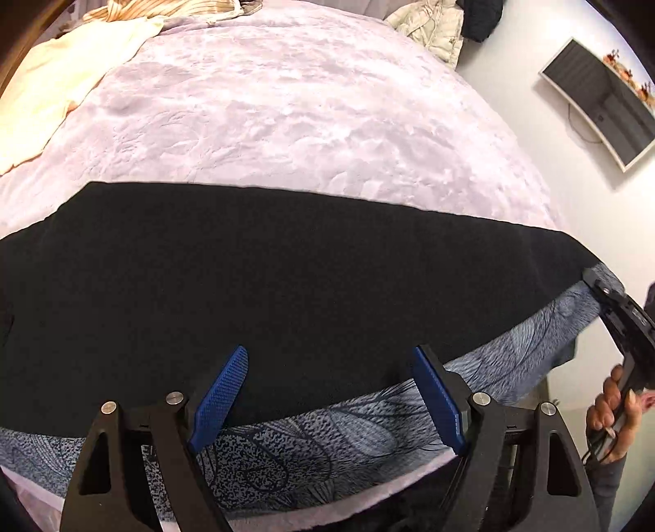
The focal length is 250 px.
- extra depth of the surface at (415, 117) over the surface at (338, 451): 21 centimetres
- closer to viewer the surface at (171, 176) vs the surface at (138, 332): The surface at (138, 332)
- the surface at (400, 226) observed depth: 20 centimetres
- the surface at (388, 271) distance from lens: 18 centimetres
